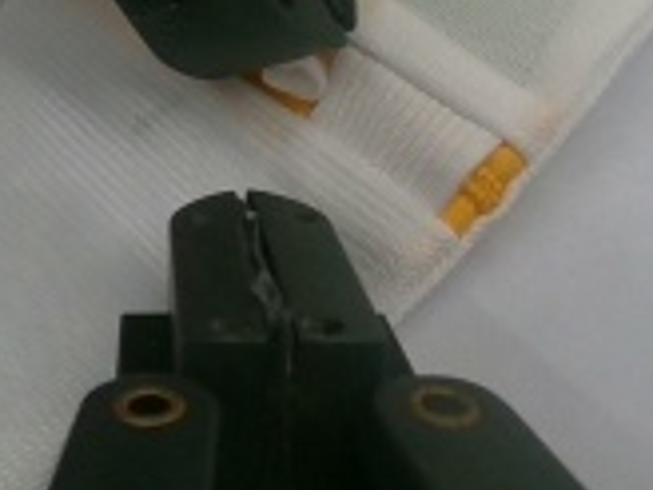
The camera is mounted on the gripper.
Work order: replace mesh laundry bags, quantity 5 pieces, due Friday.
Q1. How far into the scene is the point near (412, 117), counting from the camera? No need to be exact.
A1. 117 millimeters

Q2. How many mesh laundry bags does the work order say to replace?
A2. 5 pieces

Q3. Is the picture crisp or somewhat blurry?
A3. Somewhat blurry

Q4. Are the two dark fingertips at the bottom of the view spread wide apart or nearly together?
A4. Nearly together

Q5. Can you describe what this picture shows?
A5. A dark gripper is held over a white, ribbed fabric-like item with orange-yellow parts, lying on a pale surface.

